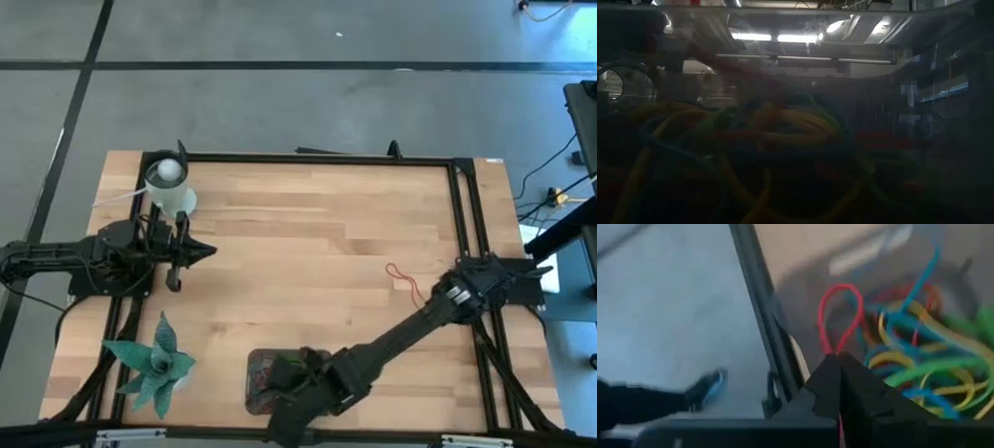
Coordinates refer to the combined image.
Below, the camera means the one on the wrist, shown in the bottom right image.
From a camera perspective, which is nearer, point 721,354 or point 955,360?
point 955,360

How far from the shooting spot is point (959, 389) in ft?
0.485

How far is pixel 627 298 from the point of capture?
343 millimetres

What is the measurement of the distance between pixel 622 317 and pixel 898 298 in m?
0.333

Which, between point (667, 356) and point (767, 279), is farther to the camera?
point (667, 356)

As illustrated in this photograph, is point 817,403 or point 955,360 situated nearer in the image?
point 817,403

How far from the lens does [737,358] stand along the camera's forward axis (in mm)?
262

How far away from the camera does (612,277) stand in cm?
35.8

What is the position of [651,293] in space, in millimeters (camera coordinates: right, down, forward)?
(-173, -52, 323)

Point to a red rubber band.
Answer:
[839, 318]

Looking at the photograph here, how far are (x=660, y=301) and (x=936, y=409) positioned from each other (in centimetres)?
30.6

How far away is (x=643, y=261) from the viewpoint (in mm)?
335

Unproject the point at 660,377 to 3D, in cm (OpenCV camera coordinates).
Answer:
(-15.1, 4.6, 30.3)

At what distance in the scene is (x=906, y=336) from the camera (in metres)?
0.171

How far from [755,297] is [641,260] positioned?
0.595 ft

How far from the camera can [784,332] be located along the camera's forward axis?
0.805 feet

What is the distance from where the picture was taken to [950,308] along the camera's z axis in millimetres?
192

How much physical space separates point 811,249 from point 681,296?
0.160 meters
